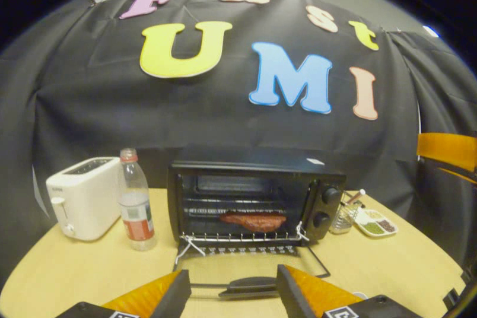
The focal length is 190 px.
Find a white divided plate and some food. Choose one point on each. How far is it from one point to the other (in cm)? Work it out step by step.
White divided plate: pixel (369, 216), depth ~ 51.4 cm
Food: pixel (264, 220), depth ~ 38.4 cm
Difference in the image plane ~ 42.1 cm
Depth difference = 51.4 - 38.4 = 13.0 cm
Total distance = sqrt(difference in the image plane**2 + depth difference**2) = sqrt(42.1**2 + 13.0**2) = 44.1 cm
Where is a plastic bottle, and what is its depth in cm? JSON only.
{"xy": [132, 181], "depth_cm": 32.9}
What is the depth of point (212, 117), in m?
0.635
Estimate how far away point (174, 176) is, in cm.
33.5
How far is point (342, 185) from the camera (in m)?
0.354
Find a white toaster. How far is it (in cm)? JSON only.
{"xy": [82, 188], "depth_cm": 33.9}
